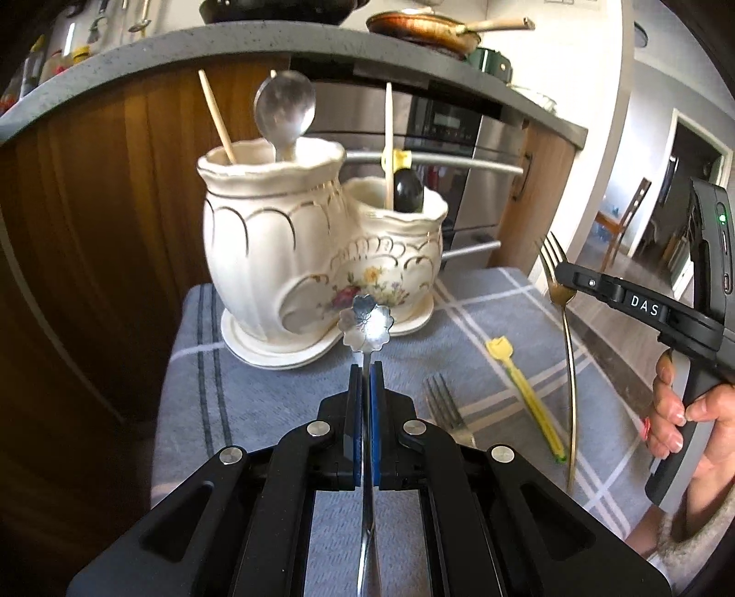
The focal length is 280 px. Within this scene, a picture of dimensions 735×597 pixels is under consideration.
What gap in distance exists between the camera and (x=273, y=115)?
14.3 cm

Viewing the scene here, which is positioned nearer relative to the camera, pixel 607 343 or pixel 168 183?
pixel 168 183

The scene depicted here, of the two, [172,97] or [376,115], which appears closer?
[172,97]

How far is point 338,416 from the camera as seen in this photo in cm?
8.7

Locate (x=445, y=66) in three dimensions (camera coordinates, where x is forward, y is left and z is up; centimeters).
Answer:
(32.1, -12.4, 37.8)

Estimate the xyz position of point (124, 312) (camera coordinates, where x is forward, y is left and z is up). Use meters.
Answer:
(0.326, 0.387, -0.014)

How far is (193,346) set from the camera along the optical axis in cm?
21.0

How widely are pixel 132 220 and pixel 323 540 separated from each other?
40.5cm

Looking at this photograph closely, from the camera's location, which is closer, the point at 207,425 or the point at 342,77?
the point at 207,425

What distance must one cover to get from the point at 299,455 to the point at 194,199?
1.206 ft

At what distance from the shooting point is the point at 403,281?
189 mm

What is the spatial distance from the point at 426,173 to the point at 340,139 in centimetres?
19.4

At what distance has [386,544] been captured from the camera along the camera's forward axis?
120mm

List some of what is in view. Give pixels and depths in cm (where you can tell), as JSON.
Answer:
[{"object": "grey cloth", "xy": [257, 394], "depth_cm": 18.8}, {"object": "flower-bowled spoon", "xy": [366, 321], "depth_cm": 12.4}, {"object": "utensil holder", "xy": [294, 257], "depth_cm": 14.0}, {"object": "gold fork", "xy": [564, 312]}]

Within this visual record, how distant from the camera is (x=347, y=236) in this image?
163mm

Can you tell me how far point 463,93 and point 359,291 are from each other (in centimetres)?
61.9

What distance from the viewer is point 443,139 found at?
0.455 metres

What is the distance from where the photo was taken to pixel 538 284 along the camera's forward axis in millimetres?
1070
